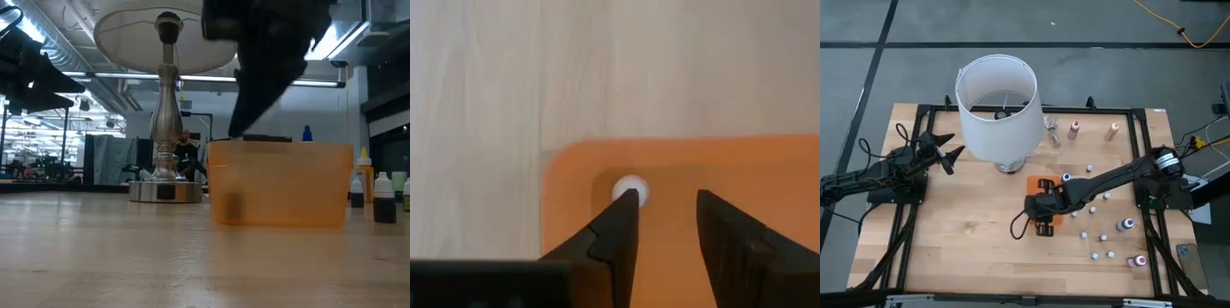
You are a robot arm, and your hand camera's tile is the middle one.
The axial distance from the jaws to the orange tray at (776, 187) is 0.077 meters.
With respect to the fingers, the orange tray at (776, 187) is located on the right.
